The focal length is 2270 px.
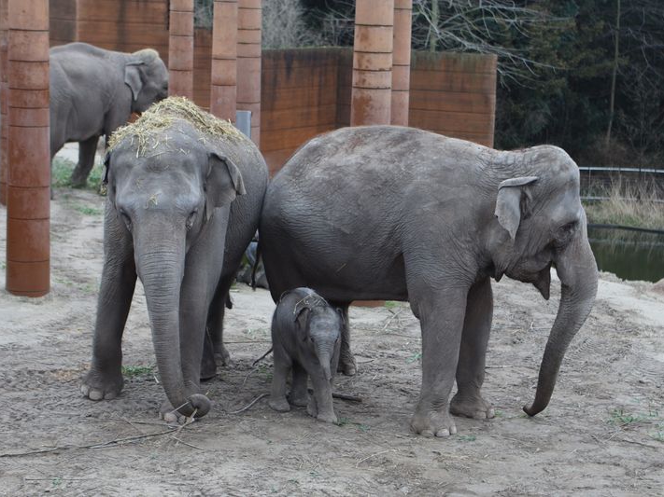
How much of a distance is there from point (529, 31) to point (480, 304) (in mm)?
37838

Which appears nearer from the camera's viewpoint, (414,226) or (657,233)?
(414,226)

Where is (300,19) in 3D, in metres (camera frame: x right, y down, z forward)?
(-0.70, -5.06, 50.04)

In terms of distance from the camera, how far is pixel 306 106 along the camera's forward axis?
36.1m

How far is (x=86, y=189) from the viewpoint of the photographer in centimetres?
2970

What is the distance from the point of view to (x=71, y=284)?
63.7 ft

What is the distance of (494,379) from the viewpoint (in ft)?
52.0

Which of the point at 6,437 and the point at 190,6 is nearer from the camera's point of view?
the point at 6,437

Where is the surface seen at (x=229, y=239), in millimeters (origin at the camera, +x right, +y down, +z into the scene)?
(-633, -58, 13987)

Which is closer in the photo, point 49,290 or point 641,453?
point 641,453

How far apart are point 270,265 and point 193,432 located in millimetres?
2453

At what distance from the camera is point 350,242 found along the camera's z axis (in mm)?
13667

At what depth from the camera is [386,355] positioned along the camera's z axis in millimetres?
16836

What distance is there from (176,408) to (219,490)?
4.39 ft

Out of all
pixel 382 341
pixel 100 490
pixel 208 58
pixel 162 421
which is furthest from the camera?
pixel 208 58

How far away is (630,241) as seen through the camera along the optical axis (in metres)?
41.5

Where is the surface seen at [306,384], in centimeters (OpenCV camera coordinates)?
(-15, 83, 1383)

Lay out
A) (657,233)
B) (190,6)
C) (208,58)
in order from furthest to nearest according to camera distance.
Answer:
(657,233) > (208,58) > (190,6)

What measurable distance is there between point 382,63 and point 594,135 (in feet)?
131

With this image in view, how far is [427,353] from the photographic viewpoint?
13095mm

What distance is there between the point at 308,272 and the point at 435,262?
1.57 m

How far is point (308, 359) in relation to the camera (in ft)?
43.0

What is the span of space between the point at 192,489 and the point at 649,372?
6.42 metres
